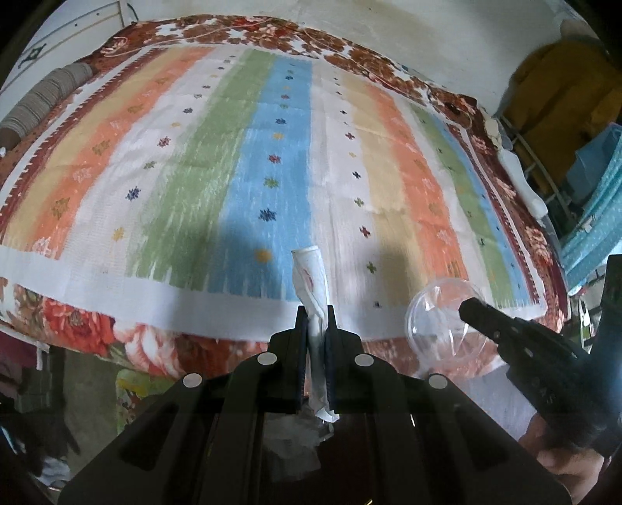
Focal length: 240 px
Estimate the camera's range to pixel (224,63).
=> ~47.0 cm
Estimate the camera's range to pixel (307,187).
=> ~34.6 cm
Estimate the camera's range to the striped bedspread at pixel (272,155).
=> ~35.6 cm
